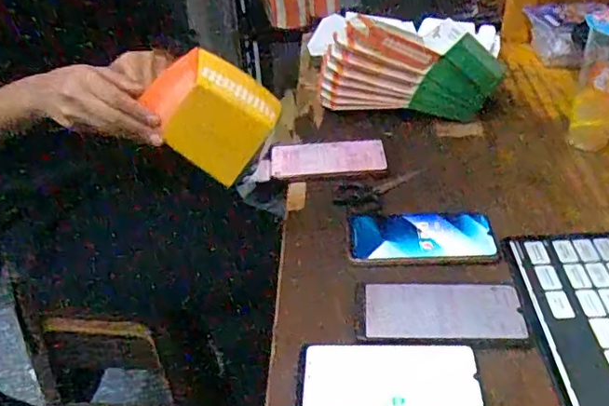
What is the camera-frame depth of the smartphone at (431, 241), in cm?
65.6
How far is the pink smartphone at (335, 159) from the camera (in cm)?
76.6
